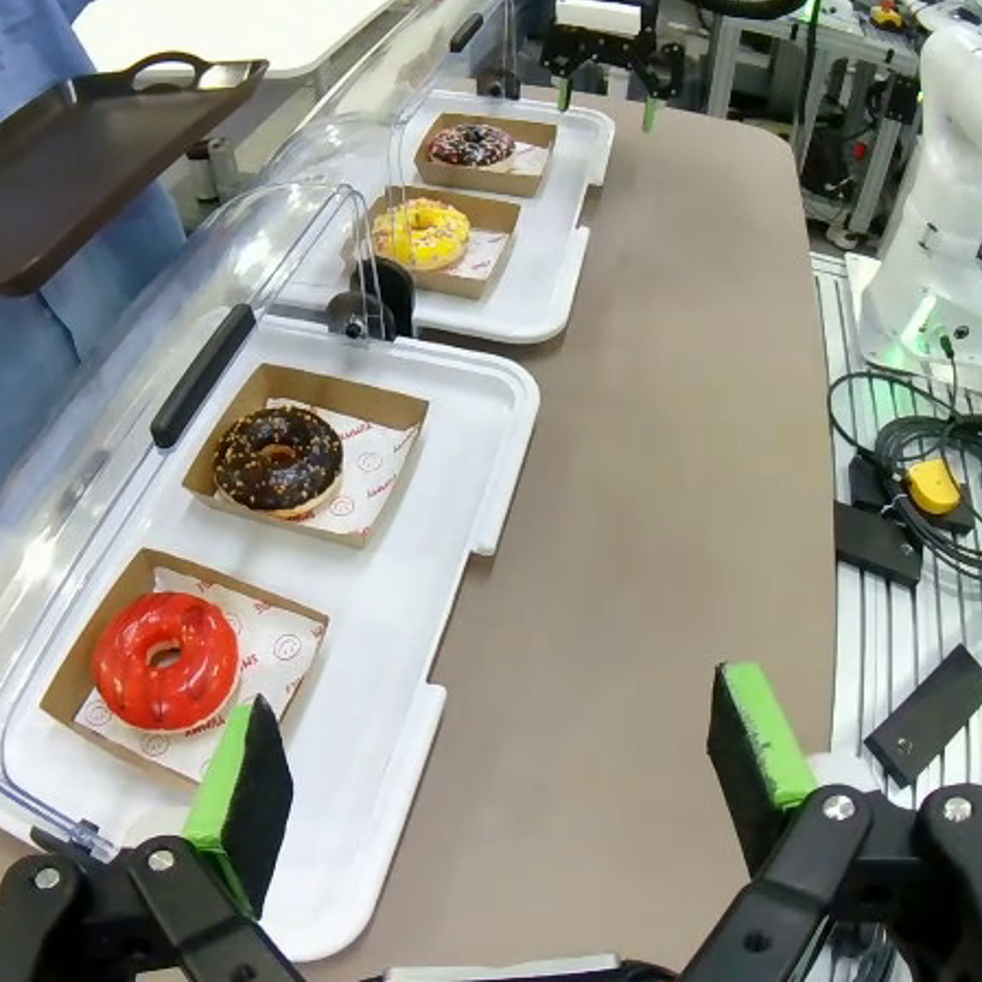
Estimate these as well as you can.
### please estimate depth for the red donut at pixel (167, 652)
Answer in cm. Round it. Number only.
46

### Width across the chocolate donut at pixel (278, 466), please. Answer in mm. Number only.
90

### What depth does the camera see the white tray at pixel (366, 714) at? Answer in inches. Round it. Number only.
18

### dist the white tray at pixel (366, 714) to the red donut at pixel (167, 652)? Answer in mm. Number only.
126

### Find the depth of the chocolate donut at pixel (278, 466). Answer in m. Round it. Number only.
0.54

